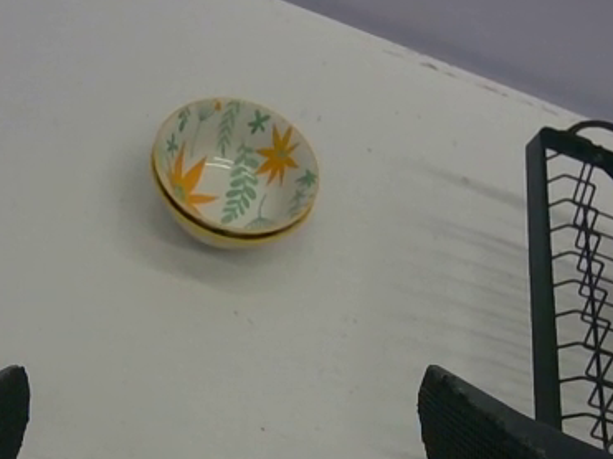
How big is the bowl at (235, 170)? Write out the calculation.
True size ≈ 12.0 cm
Opposite edges: (154, 171), (318, 171)
Size in the image = 318 - 154 = 164 px
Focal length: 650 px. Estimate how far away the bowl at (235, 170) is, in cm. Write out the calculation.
Depth = focal length × true size / size in the image = 650 × 12.0 / 164 = 47.6 cm
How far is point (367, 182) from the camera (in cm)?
57.4
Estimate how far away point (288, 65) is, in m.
0.619
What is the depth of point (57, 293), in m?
0.448
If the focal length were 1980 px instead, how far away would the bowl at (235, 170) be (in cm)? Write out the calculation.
Depth = focal length × true size / size in the image = 1980 × 12.0 / 164 = 144.9 cm
